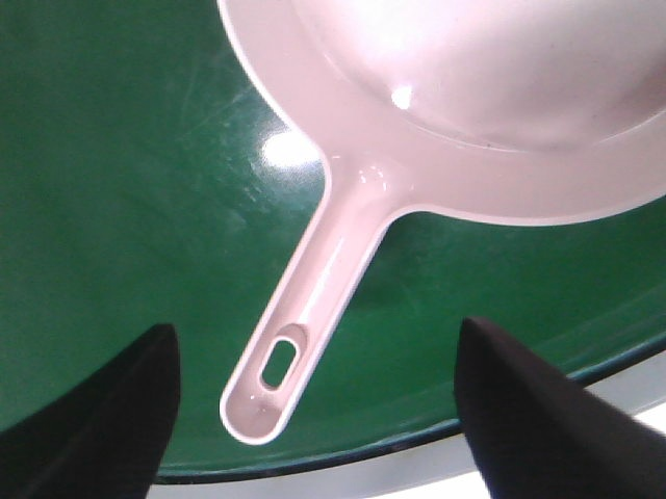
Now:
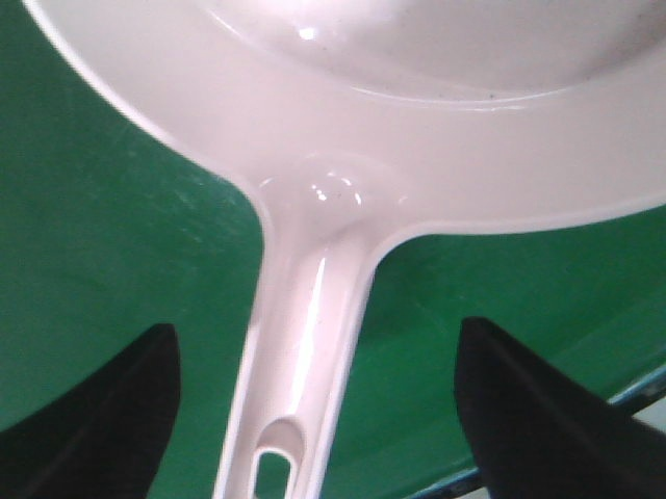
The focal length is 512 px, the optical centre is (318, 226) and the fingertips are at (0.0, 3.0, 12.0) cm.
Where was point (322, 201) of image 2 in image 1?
[362, 182]
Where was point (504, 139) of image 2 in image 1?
[487, 171]
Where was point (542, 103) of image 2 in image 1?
[518, 156]
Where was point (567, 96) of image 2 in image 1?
[534, 155]
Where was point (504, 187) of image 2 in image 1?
[479, 194]
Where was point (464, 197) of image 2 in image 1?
[454, 194]
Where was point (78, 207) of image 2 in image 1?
[171, 154]
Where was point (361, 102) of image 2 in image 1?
[402, 126]
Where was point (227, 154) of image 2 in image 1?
[314, 133]
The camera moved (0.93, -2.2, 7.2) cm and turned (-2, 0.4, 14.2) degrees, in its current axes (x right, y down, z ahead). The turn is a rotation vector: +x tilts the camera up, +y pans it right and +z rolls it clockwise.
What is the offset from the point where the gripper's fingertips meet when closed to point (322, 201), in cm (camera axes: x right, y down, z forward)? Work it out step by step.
Match in image 1: (362, 182)
Lens distortion: small
Corrected for the turn = (362, 182) rotated by (2, -0.4, -14.2) degrees = (344, 155)
Parallax in y = 155 - 201 = -46 px
Pixels from centre = 155 - 226 = -71 px
Depth = (focal length · move down - pixels from centre · move ahead) / parallax = (512 · (-2.2) - (-71) · 7.2) / (-46) = (-1126.4 - (-511.2)) / (-46) = -615.2 / (-46) = 13.4 cm
Right of the camera = (x - centre x) · depth / focal length = (322 - 318) · 13.4 / 512 = 0.1 cm
Down from the camera = (y - centre y) · depth / focal length = (201 - 226) · 13.4 / 512 = -0.7 cm
From the fingertips = (right, down, depth) - fingertips = (0.1, -0.7, 13.4) - (0.0, 3.0, 12.0) = (0.1, -3.7, 1.4) cm
Between the fingers? no
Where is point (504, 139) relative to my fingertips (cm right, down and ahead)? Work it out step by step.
Match in image 1: (487, 171)
Lens distortion: small
Corrected for the turn = (487, 171) rotated by (2, -0.4, -14.2) degrees = (463, 114)
Parallax in x = 463 - 504 = -41 px
Pixels from centre = 463 - 318 = 145 px
Depth = (focal length · move right - pixels from centre · move ahead) / parallax = (512 · 0.93 - 145 · 7.2) / (-41) = (476.16 - 1044) / (-41) = -567.84 / (-41) = 13.8 cm
Right of the camera = (x - centre x) · depth / focal length = (504 - 318) · 13.8 / 512 = 5.0 cm
Down from the camera = (y - centre y) · depth / focal length = (139 - 226) · 13.8 / 512 = -2.3 cm
From the fingertips = (right, down, depth) - fingertips = (5.0, -2.3, 13.8) - (0.0, 3.0, 12.0) = (5.0, -5.3, 1.8) cm
Between the fingers? no
